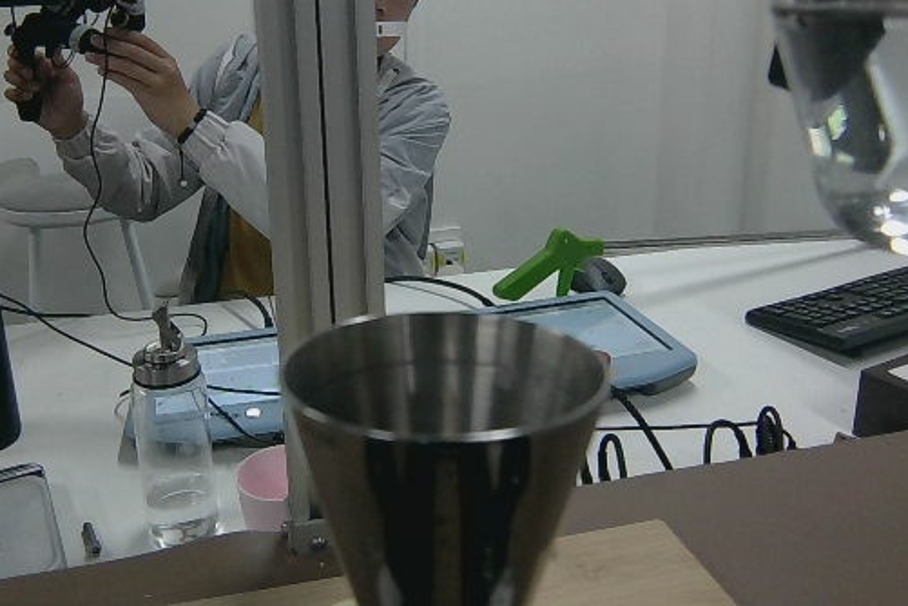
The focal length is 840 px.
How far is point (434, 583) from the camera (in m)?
0.12
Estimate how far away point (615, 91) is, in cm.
262.4
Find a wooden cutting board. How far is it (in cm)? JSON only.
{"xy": [624, 586], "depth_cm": 46.1}
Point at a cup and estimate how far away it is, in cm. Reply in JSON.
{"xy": [261, 476], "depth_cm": 66.5}
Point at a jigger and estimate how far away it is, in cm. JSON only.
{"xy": [419, 418], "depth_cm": 15.7}
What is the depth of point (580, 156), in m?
2.66
